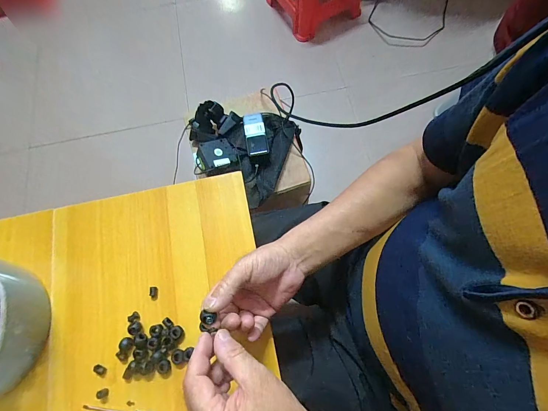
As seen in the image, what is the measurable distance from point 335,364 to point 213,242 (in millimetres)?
261

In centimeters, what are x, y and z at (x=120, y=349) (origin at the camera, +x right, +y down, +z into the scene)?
(-20.5, 19.1, 39.1)

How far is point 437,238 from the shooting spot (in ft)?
0.966

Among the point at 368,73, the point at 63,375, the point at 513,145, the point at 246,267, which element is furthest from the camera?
the point at 368,73

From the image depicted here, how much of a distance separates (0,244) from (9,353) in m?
0.182

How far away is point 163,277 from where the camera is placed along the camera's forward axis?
0.435 m

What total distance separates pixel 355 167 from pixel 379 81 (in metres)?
0.464

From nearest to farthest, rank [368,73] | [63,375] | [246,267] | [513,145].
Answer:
[513,145], [246,267], [63,375], [368,73]

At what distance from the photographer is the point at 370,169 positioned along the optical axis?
40.7 centimetres

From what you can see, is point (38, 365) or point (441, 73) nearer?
point (38, 365)

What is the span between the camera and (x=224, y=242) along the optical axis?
44.9 cm

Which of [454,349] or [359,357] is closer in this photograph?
[454,349]

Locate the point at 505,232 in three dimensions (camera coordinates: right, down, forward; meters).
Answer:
(0.162, 0.019, 0.205)

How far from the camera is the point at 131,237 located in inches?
18.10

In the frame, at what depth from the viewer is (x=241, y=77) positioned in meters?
1.358

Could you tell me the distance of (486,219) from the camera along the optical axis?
22.2 cm

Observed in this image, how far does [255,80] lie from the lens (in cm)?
134.8

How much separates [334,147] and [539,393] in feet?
2.914

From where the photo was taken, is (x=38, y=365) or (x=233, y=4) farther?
(x=233, y=4)

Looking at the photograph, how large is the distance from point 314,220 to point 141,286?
0.272 meters

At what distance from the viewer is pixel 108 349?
0.401 meters

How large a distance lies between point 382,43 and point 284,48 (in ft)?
1.415

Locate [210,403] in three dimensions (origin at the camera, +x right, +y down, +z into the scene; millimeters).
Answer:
(-53, 164, 243)
